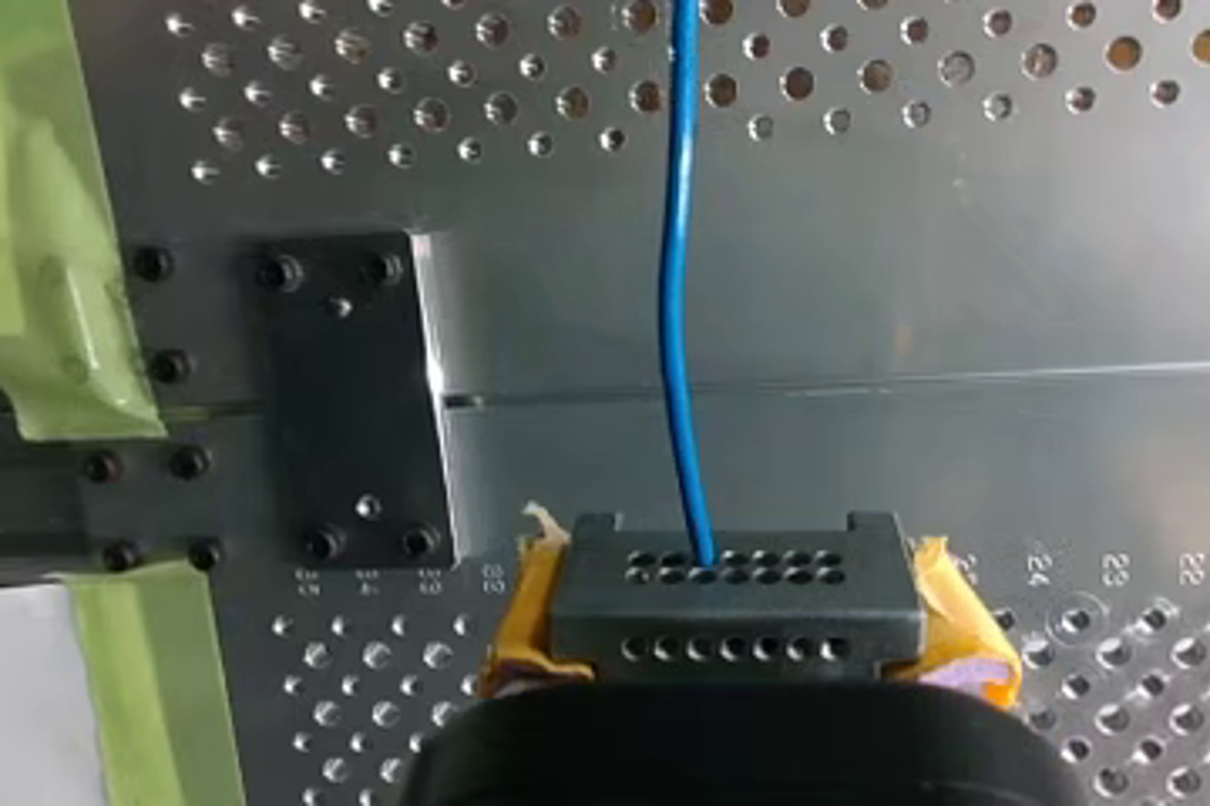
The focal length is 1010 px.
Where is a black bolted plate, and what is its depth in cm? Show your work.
Location: (354, 404)
Edges: (323, 235), (371, 568)
Size in pixels = √((371 - 323)² + (568 - 235)²) = 336 px
Actual size ≈ 9.8 cm
Depth = focal length × actual size / size in pixels = 1010 × 9.8 / 336 = 29.5 cm
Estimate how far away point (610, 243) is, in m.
0.278
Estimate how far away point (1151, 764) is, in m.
0.290
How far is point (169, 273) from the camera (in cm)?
29.8
